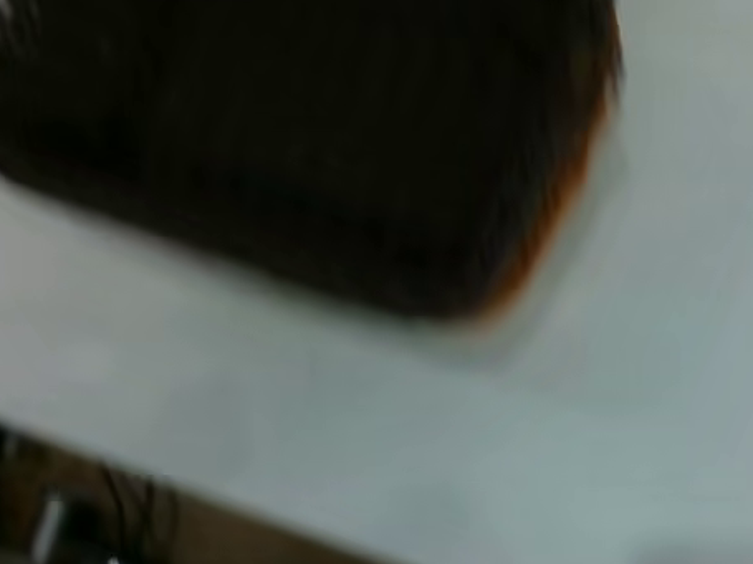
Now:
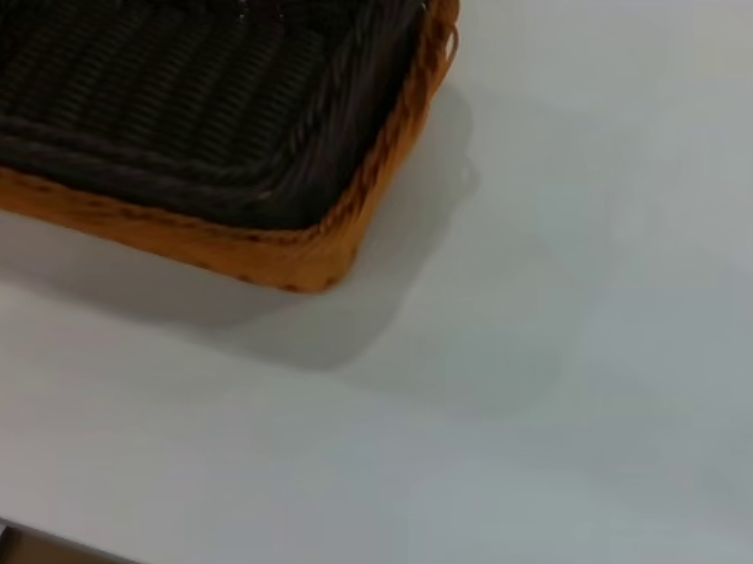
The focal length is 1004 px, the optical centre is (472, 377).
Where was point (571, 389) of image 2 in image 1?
[721, 399]
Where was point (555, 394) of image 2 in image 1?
[705, 404]
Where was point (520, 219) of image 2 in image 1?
[677, 220]
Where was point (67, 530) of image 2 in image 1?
[289, 517]
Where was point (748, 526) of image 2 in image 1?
out of view
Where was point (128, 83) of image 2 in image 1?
[299, 81]
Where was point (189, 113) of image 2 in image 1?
[358, 113]
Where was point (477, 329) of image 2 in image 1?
[633, 337]
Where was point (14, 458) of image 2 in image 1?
[240, 453]
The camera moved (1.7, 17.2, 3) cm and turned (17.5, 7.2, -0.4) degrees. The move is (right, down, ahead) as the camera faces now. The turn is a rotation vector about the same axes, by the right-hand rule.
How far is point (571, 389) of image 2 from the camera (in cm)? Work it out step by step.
Match in image 1: (721, 399)
Lens distortion: small
With the camera's turn undone = (721, 399) rotated by (-17.5, -7.2, 0.4) degrees = (598, 715)
Parallax in y = 715 − 389 = 326 px
Pixels from centre = 715 − 377 = 338 px
Depth = (focal length × move down − pixels from centre × move ahead) ÷ parallax = (1004 × 17.2 − 338 × 3) ÷ 326 = (17268.8 − 1014) ÷ 326 = 16254.8 ÷ 326 = 49.9 cm
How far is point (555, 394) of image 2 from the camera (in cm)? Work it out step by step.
Match in image 1: (705, 404)
Lens distortion: small
With the camera's turn undone = (705, 404) rotated by (-17.5, -7.2, 0.4) degrees = (582, 721)
Parallax in y = 721 − 394 = 327 px
Pixels from centre = 721 − 377 = 344 px
Depth = (focal length × move down − pixels from centre × move ahead) ÷ parallax = (1004 × 17.2 − 344 × 3) ÷ 327 = (17268.8 − 1032) ÷ 327 = 16236.8 ÷ 327 = 49.7 cm
